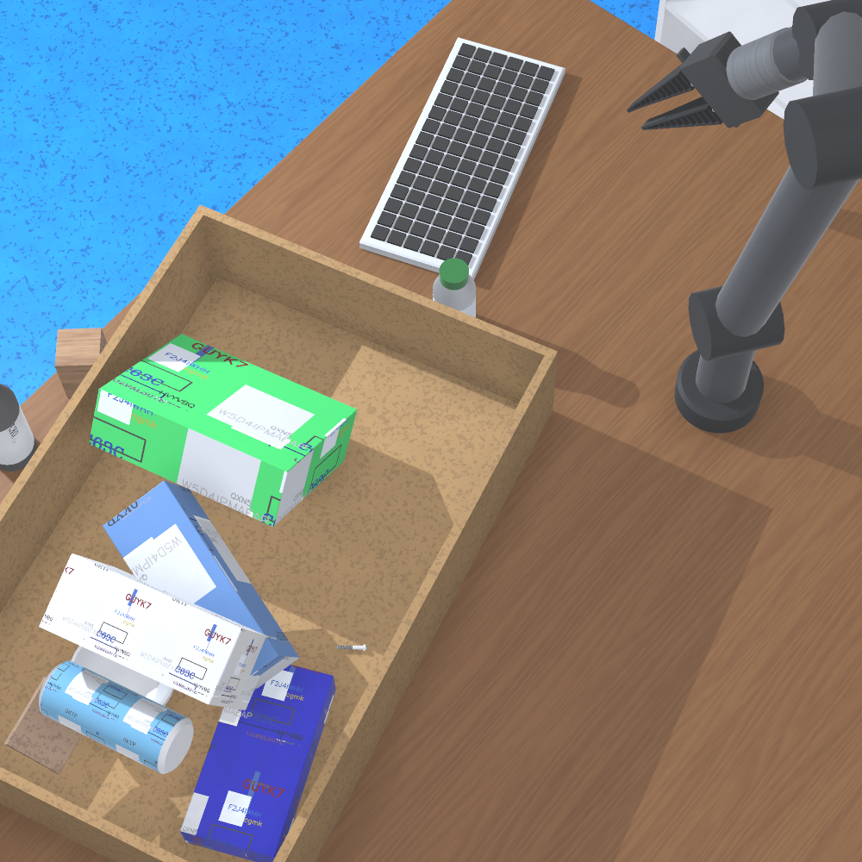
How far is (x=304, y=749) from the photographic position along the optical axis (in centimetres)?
167.5

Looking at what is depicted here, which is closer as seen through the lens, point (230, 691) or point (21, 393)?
point (230, 691)

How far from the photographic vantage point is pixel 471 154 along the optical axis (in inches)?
79.34

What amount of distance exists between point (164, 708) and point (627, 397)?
1.930ft

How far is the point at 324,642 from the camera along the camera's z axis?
1.765 meters

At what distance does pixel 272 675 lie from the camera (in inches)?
66.40

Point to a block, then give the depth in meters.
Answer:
(77, 355), 1.849 meters

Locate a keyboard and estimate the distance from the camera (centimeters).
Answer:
(463, 158), 201.7 centimeters

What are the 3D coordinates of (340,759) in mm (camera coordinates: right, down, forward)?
(-79, 286, 1591)

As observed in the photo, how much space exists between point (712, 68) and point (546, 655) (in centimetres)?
58.8

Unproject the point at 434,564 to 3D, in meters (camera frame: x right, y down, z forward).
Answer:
(0.003, 0.122, 1.674)

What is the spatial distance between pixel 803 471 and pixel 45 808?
0.807 meters

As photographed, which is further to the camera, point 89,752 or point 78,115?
point 78,115

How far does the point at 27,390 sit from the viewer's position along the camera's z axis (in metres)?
2.974

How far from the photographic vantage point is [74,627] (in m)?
1.597

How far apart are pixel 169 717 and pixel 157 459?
10.52 inches

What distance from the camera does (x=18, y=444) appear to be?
5.984 feet

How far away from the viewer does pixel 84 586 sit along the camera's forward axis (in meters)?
1.603

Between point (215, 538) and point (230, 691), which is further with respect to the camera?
point (215, 538)
